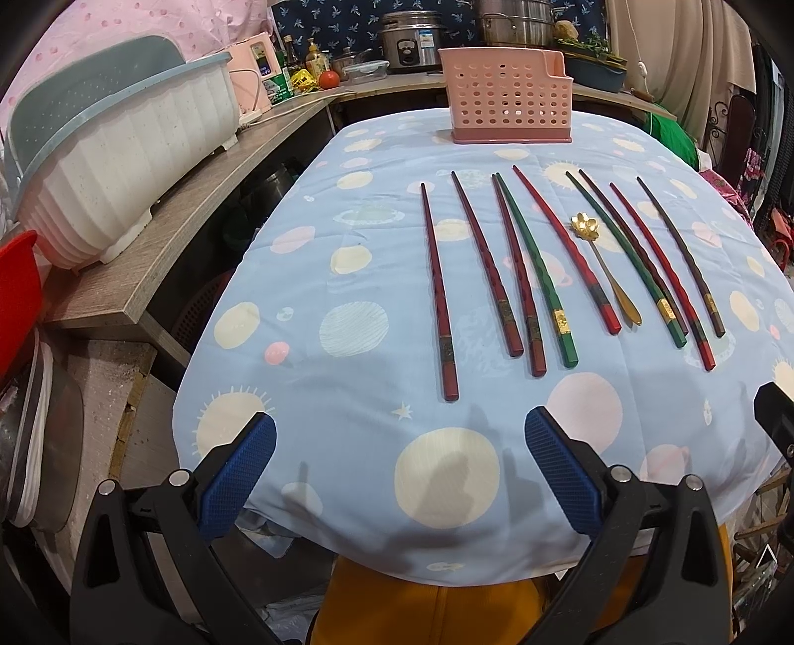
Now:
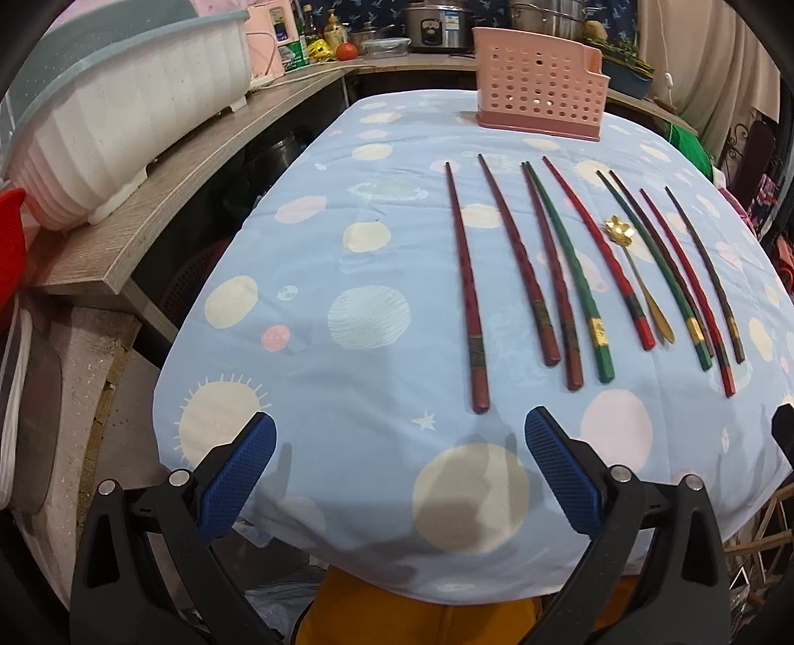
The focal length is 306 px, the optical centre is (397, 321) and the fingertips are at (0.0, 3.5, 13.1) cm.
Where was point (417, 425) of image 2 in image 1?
[396, 416]
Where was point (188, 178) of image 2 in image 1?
[190, 218]
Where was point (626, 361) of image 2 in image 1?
[591, 346]
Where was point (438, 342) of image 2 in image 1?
[414, 345]
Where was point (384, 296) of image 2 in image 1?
[366, 310]
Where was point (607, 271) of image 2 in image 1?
[572, 265]
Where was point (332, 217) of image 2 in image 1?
[320, 244]
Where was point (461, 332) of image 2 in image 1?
[434, 335]
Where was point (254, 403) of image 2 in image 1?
[260, 408]
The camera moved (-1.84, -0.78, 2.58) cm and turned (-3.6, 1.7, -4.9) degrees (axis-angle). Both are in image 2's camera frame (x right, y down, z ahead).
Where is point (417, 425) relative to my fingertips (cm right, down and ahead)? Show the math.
Same point in image 1: (396, 416)
Lens distortion: small
Corrected for the turn = (396, 416) rotated by (3.6, -1.7, 4.9) degrees = (380, 395)
Shift in x = 380 - 417 = -37 px
Pixels from centre = 380 - 397 = -17 px
Depth = (focal length * move right - pixels from centre * move ahead) / shift = (306 * (-1.84) - (-17) * 2.58) / (-37) = (-563.04 - (-43.86)) / (-37) = -519.18 / (-37) = 14.0 cm
Right of the camera ~ 0.9 cm
Down from the camera ~ 5.0 cm
From the fingertips = (right, down, depth) - fingertips = (0.9, 5.0, 14.0) - (0.0, 3.5, 13.1) = (0.9, 1.5, 0.9) cm
If I closed now, would that point be between the fingertips? maybe
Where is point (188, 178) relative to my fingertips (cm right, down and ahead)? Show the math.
Same point in image 1: (190, 218)
Lens distortion: too large to triangulate
Depth by eye ~ 19.8 cm
Right of the camera ~ -18.3 cm
Down from the camera ~ -12.5 cm
From the fingertips = (right, down, depth) - fingertips = (-18.3, -12.5, 19.8) - (0.0, 3.5, 13.1) = (-18.3, -16.0, 6.7) cm
If I closed now, would that point be between the fingertips? no
